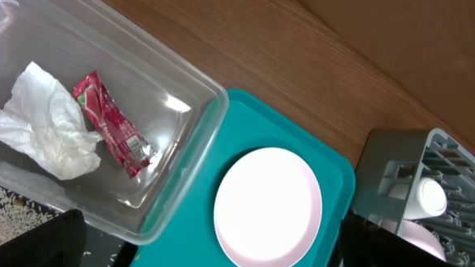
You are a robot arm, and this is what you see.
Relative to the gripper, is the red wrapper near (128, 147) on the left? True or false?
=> true
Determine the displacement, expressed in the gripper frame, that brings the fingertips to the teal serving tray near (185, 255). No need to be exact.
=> 4cm left, 25cm down, 18cm forward
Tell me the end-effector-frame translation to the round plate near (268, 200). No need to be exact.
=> 8cm right, 21cm down, 26cm forward
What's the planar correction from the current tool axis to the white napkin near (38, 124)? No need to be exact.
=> 19cm left, 5cm down
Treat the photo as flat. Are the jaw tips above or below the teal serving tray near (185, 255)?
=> above
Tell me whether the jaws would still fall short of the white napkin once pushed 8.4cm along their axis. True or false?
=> true
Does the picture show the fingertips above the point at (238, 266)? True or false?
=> true
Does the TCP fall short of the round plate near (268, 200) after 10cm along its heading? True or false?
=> true
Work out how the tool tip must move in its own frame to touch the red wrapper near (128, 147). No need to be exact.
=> 10cm left, 9cm down, 21cm forward
